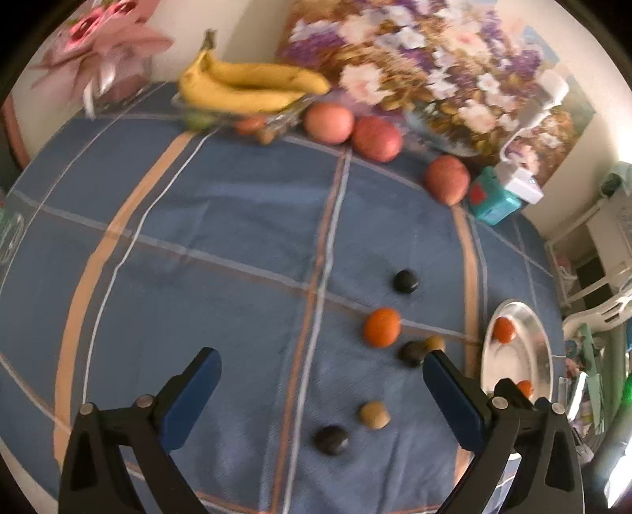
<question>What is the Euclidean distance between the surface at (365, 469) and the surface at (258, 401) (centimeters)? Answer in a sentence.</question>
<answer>It comes to 11.4 centimetres.</answer>
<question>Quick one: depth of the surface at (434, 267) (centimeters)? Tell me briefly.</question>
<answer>Depth: 27.1 centimetres.</answer>
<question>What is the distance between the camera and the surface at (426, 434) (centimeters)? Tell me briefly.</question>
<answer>Roughly 18.8 centimetres from the viewpoint.</answer>
